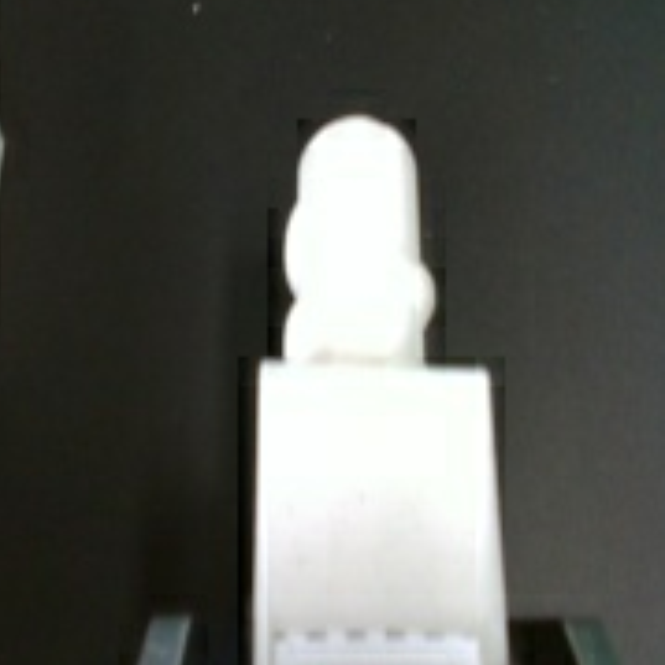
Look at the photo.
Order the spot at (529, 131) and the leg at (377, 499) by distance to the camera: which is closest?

The leg at (377, 499).

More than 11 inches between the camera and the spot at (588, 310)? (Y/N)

N.

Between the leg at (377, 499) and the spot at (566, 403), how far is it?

Approx. 2.5 inches.

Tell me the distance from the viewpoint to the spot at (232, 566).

Approx. 3.8 inches.

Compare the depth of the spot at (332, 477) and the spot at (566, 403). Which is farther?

The spot at (566, 403).

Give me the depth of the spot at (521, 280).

Approx. 4.6 inches.

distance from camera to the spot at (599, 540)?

Approx. 4.3 inches.

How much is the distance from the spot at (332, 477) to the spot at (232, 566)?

Approx. 1.5 inches.

